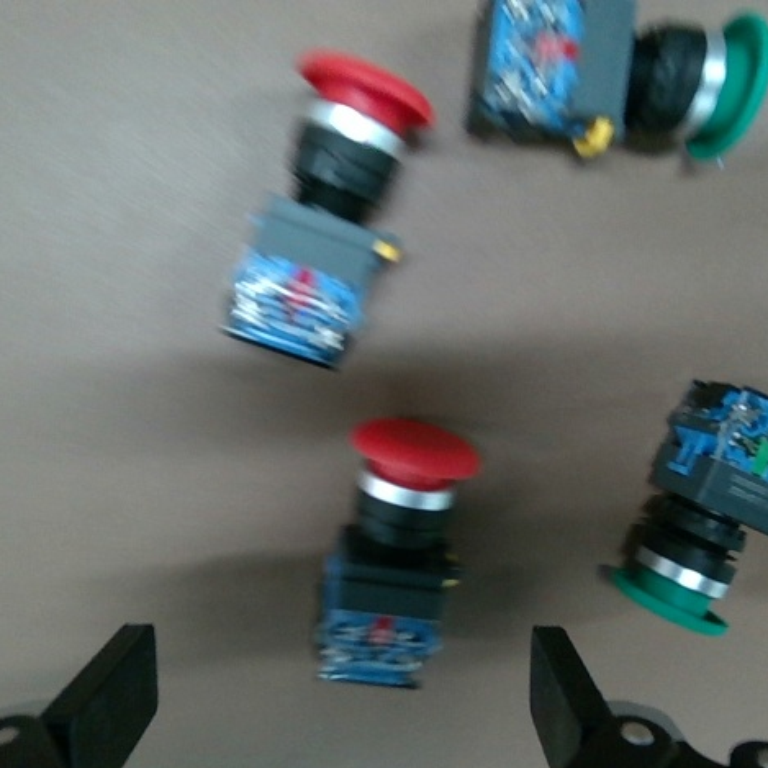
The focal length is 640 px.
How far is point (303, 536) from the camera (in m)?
0.21
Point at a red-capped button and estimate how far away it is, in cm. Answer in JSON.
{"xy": [344, 81], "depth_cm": 16.1}
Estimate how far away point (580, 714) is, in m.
0.11
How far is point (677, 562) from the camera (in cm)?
20.5
